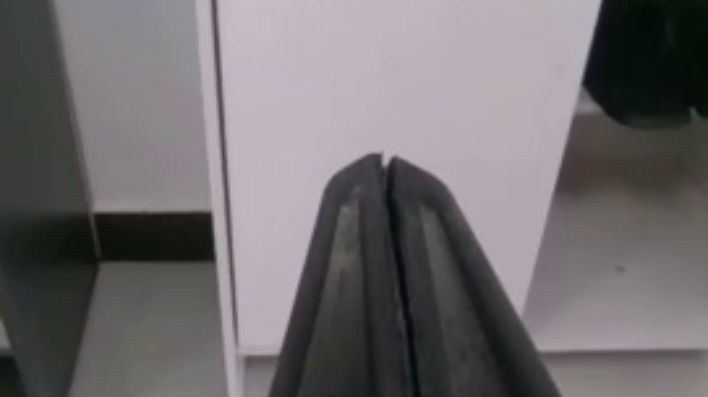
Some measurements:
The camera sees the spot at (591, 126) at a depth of 974 millimeters.
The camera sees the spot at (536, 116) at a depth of 621 millimeters.
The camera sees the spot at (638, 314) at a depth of 828 millimeters.
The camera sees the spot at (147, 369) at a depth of 919 millimeters.
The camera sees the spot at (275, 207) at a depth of 655 millimeters.
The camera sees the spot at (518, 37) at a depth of 579 millimeters.
